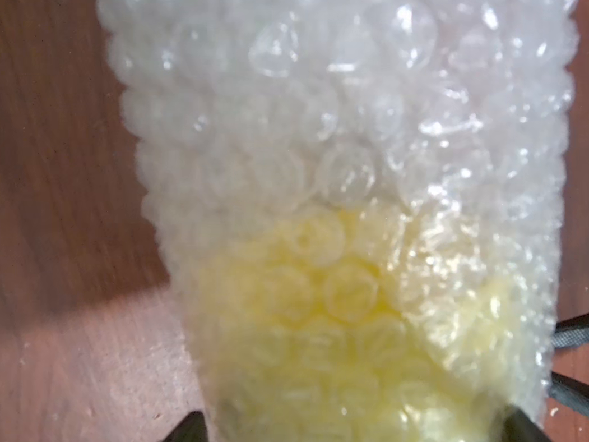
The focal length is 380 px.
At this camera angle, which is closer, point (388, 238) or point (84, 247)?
point (388, 238)

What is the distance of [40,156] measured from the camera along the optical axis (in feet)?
0.40

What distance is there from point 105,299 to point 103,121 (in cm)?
5.3

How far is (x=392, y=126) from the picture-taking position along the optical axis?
0.06m

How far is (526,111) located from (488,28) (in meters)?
0.02

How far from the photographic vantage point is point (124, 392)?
14.3cm

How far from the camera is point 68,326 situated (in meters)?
0.13

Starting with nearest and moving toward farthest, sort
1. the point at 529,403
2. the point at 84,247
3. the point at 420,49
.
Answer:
1. the point at 420,49
2. the point at 529,403
3. the point at 84,247

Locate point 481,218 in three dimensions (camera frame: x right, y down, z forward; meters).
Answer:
(0.036, 0.000, 0.068)

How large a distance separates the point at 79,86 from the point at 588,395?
0.826 ft

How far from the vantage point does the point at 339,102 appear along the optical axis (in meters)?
0.06

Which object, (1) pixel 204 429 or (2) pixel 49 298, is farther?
(2) pixel 49 298

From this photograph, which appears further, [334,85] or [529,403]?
[529,403]

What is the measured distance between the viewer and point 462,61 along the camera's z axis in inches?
2.28

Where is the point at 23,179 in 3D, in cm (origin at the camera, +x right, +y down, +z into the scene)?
(-7.6, -1.2, 12.2)

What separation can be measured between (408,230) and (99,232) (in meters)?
0.10

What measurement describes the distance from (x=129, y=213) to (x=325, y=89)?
0.09 m

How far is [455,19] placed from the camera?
56 millimetres

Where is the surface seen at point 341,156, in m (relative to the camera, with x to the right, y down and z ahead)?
(0.008, -0.010, 0.063)

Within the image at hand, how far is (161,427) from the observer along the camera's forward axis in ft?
0.49

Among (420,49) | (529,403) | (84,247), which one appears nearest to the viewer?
(420,49)

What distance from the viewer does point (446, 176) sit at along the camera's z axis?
6.4 cm

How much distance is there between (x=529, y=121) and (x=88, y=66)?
119 mm
